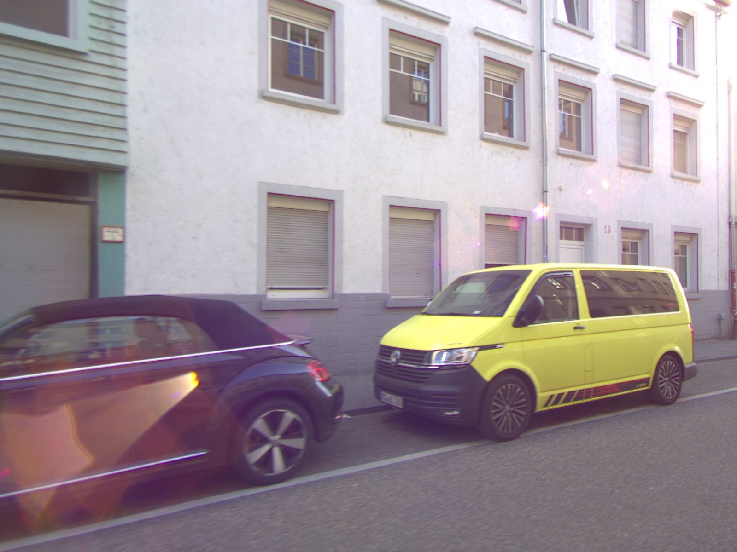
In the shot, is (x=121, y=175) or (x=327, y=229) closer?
(x=121, y=175)

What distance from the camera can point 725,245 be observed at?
12918 millimetres

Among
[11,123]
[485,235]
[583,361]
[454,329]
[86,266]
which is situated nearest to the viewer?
[454,329]

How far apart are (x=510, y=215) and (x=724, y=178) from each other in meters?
8.71

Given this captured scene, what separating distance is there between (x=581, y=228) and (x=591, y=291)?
19.5ft

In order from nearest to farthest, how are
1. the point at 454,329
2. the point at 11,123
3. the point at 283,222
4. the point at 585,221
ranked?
1. the point at 454,329
2. the point at 11,123
3. the point at 283,222
4. the point at 585,221

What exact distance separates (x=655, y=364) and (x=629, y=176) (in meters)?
6.85

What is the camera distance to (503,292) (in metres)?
4.95

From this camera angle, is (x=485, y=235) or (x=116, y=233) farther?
(x=485, y=235)

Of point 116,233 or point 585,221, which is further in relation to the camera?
point 585,221

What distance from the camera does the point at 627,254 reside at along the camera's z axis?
39.0 ft

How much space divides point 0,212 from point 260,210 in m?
3.14

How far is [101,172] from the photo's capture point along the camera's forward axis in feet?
20.1

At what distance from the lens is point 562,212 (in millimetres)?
10079

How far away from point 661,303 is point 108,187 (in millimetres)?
7715

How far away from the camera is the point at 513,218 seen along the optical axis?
9.69m

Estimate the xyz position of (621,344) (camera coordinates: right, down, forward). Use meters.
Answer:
(3.21, 0.83, 5.55)

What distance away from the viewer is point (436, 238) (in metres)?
8.64

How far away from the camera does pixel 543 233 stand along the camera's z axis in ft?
31.8

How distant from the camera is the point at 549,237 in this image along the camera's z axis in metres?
9.91

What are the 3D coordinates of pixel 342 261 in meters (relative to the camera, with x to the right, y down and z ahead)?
(-0.44, -0.23, 7.72)

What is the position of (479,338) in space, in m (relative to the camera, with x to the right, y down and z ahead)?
(1.14, 0.62, 4.59)

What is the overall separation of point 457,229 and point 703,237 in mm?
8755
